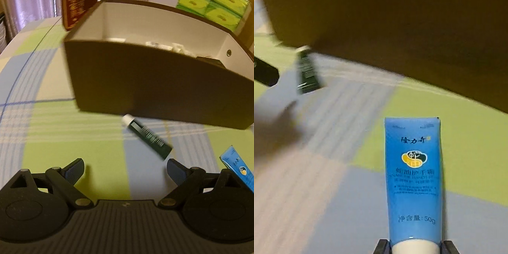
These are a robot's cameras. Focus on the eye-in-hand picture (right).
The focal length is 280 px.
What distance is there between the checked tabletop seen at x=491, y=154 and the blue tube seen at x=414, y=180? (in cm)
Measured in 3D, the distance from the checked tabletop seen at x=491, y=154 to the blue tube seen at x=414, y=180 is 8.6 centimeters.

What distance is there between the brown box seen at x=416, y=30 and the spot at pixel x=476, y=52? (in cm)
Measured in 3D, the distance from the brown box seen at x=416, y=30 to the spot at pixel x=476, y=52 is 5.3 centimeters.

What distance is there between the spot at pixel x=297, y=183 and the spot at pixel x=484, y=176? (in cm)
Measured in 3D, the distance from the spot at pixel x=297, y=183 to the spot at pixel x=484, y=176 is 13.8 centimeters.

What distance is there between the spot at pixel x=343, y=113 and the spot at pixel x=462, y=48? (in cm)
Measured in 3D, the distance from the spot at pixel x=343, y=113 to the spot at pixel x=462, y=48 is 11.6 centimeters.

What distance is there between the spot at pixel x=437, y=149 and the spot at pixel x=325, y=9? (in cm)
Measured in 3D, the distance from the spot at pixel x=437, y=149 to the spot at pixel x=325, y=9 is 19.3 centimeters.

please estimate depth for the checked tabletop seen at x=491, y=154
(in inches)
The depth of the checked tabletop seen at x=491, y=154 is 7.9 inches.

